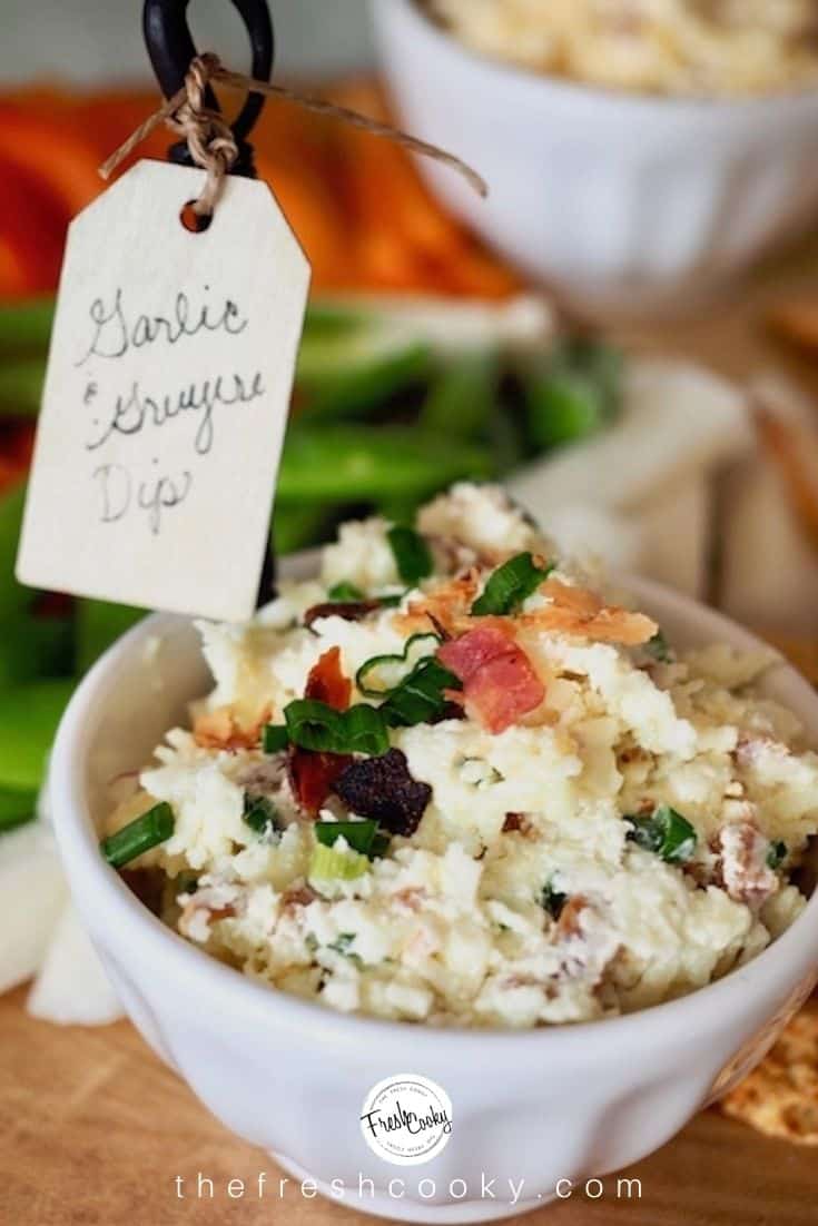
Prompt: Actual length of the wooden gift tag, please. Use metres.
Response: About 0.065 meters

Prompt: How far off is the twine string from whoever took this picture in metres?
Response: About 0.334 meters

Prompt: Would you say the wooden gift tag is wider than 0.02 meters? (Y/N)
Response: Y

